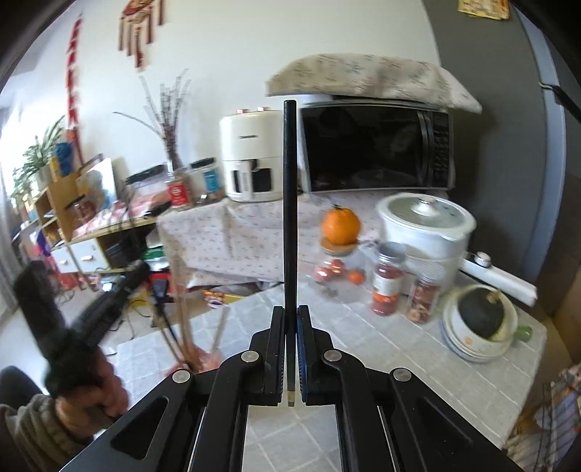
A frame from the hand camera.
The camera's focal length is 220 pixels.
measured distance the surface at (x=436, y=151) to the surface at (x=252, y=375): 686 mm
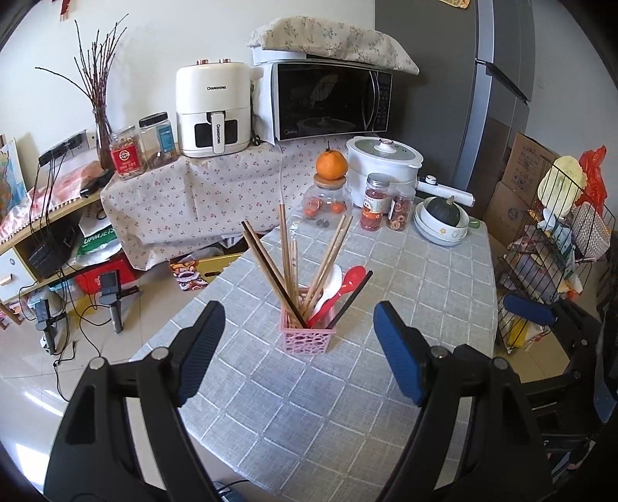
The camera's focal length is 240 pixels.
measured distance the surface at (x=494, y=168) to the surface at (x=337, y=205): 948 mm
